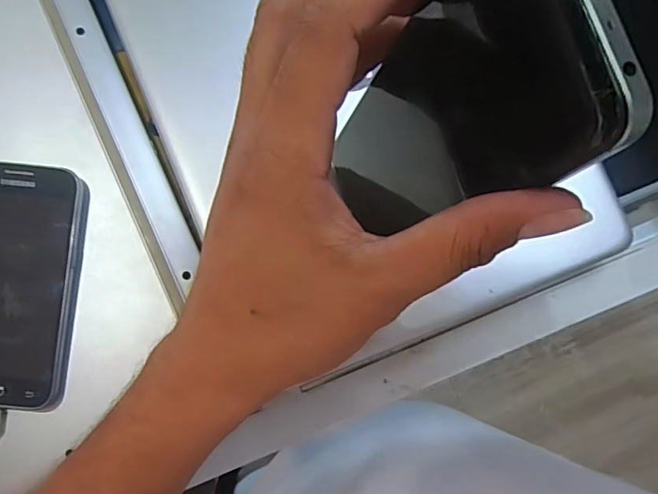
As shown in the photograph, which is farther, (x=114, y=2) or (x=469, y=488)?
(x=114, y=2)

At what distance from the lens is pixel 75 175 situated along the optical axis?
10.45 inches

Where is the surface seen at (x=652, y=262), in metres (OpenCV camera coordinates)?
(0.190, 0.013, 0.336)

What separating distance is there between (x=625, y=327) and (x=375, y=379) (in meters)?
1.429

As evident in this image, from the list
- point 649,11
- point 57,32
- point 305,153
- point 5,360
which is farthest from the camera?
point 649,11

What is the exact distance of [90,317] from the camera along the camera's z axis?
26.1 centimetres

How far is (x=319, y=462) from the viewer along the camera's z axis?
31.5 centimetres

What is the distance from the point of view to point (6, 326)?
24.1cm

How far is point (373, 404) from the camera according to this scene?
0.296 meters

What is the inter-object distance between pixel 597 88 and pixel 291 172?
0.259 ft

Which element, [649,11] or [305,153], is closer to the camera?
[305,153]

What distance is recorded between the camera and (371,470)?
286mm

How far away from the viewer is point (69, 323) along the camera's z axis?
10.03 inches

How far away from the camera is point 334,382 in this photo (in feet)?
0.968

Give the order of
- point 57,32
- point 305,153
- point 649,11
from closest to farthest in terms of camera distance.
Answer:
1. point 305,153
2. point 57,32
3. point 649,11

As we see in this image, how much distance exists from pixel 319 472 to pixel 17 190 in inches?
9.44

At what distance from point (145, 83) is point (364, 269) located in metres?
0.200

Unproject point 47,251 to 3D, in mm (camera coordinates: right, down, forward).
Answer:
(-149, 3, 250)

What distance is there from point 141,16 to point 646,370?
1587mm

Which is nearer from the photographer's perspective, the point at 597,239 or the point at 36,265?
the point at 36,265

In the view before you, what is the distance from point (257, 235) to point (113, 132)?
0.169 metres

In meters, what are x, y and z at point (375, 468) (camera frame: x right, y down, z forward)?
(0.026, 0.131, 0.289)

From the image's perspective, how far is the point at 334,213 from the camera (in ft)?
0.547
